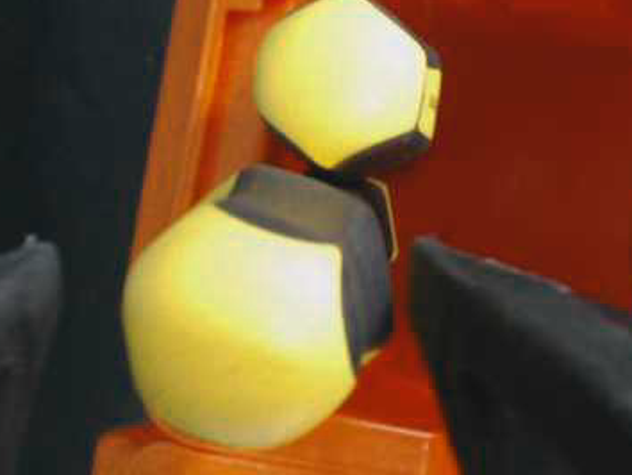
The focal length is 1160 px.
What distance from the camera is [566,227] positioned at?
1.090 ft

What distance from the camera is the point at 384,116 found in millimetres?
159

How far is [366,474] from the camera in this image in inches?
7.76

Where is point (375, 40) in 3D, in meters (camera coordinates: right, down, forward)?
(0.008, -0.027, 0.158)

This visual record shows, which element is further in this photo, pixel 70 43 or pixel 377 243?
pixel 70 43

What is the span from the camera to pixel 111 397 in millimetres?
454

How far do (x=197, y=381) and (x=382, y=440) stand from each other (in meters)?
0.084

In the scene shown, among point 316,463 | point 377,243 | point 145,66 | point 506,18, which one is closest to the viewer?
point 377,243

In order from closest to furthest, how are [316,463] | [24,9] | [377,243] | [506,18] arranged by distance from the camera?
1. [377,243]
2. [316,463]
3. [506,18]
4. [24,9]

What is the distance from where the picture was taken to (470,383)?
13.9cm

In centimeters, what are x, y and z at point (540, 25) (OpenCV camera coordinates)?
(5.5, -5.3, 29.3)

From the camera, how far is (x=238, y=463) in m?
0.196

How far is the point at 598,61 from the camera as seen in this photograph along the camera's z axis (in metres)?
0.325

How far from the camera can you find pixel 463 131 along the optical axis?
341 mm

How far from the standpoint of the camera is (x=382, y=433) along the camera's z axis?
0.198 m

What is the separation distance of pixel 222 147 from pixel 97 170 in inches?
8.69

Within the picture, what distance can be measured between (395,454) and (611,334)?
9.6 centimetres

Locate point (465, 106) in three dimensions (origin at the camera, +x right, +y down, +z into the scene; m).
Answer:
(0.043, -0.038, 0.340)

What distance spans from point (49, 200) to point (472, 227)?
5.73 inches

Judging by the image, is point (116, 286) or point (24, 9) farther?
point (116, 286)

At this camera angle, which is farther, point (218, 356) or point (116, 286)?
point (116, 286)

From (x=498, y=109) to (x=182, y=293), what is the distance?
0.762 ft
